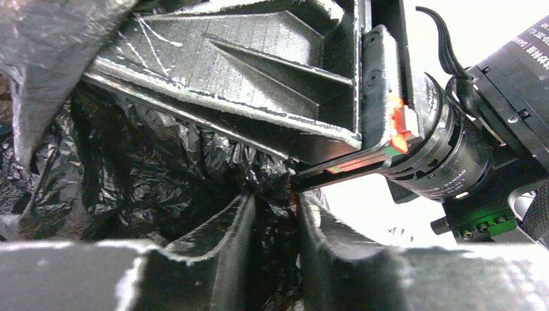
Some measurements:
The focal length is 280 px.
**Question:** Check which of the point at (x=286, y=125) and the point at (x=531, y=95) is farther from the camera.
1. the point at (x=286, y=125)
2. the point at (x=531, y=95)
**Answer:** 2

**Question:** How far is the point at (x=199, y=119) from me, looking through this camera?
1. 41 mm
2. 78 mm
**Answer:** 2

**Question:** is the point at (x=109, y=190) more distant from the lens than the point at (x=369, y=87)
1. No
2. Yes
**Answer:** 2

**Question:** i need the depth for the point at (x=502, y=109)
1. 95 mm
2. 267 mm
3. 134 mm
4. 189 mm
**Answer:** 3

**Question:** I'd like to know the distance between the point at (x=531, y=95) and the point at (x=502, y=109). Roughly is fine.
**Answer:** 12 mm.

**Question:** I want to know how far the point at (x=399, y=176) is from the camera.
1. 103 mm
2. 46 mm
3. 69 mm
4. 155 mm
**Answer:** 4

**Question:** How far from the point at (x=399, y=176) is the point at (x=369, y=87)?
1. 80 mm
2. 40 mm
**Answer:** 1

